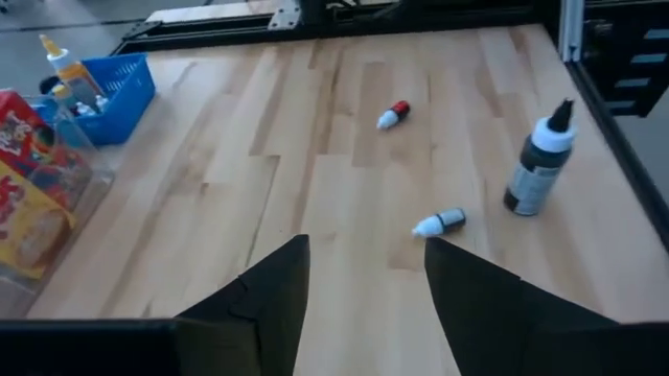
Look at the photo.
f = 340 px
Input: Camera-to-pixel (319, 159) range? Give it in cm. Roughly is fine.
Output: Close to 40 centimeters.
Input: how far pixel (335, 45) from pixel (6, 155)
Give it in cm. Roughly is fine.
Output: About 45 centimeters.
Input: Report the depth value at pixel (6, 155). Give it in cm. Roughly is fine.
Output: Pixel (6, 155) sits about 33 centimeters away.
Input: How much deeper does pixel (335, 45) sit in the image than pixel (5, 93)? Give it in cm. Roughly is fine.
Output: Pixel (335, 45) is 22 centimeters farther back.
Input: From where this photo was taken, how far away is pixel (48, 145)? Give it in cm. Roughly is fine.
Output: The camera is 37 centimeters from pixel (48, 145).
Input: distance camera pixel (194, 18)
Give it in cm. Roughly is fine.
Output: The depth is 68 centimeters.
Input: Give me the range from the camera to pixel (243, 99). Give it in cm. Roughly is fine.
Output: That's 50 centimeters.
